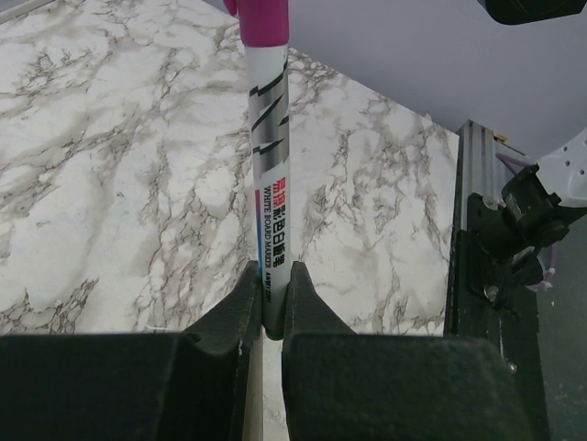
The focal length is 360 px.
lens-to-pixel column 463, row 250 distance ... 53 cm
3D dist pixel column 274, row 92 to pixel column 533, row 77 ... 74 cm
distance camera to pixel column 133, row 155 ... 44 cm
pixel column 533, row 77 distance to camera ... 64 cm
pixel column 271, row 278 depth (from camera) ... 12 cm
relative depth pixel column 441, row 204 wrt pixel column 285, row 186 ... 48 cm
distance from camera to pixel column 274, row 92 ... 9 cm
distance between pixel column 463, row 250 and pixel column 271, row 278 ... 49 cm
